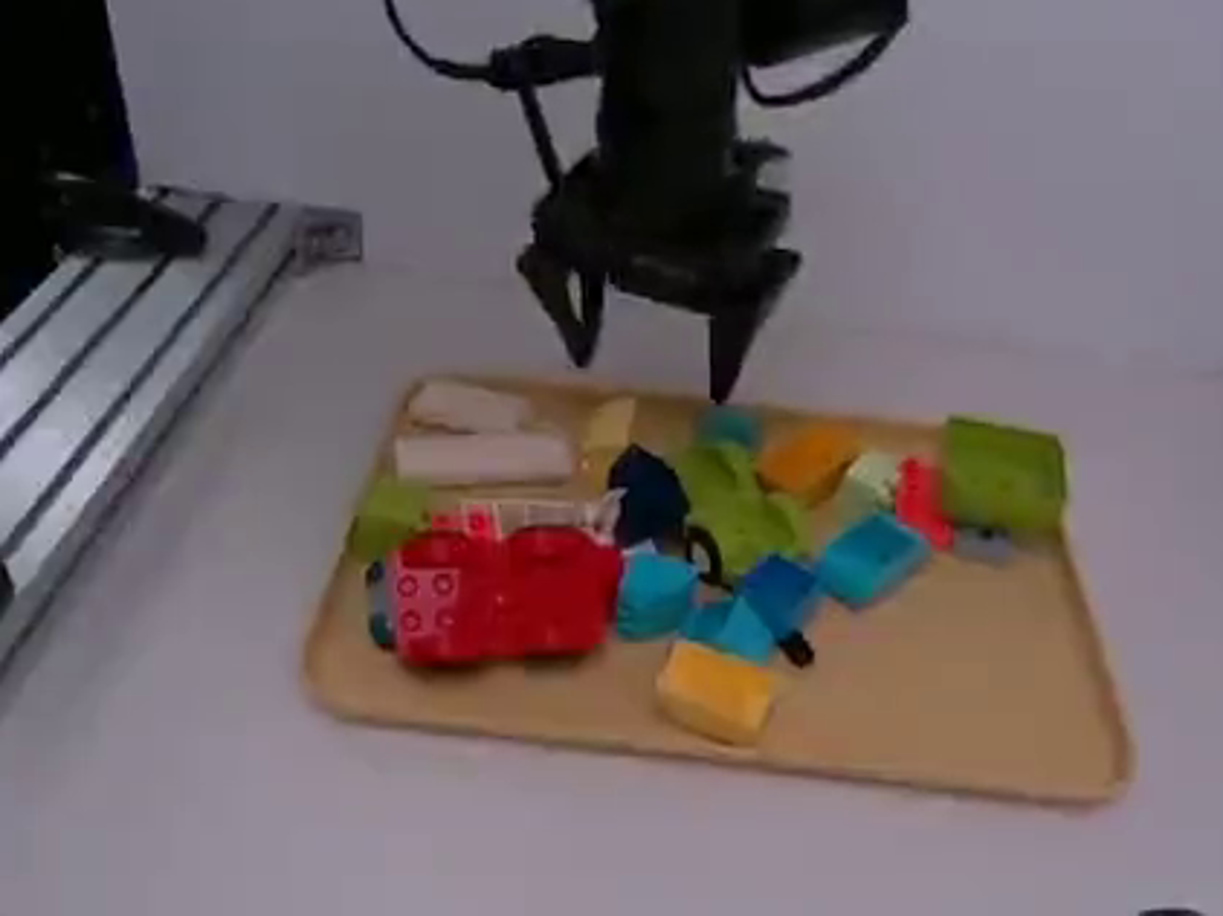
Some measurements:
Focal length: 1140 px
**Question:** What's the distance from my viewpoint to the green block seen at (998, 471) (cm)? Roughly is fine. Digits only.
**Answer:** 60

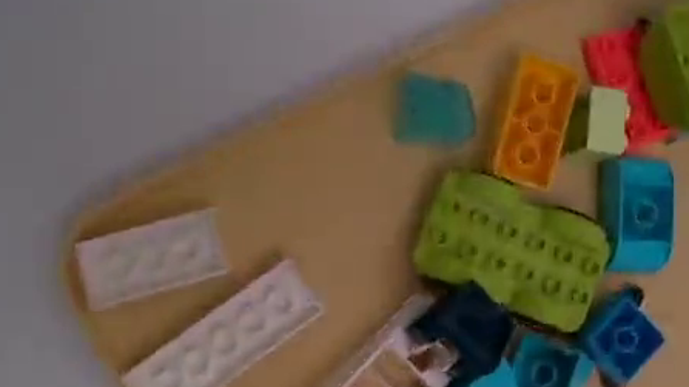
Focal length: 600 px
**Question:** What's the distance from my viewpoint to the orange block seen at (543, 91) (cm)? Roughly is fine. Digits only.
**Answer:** 32

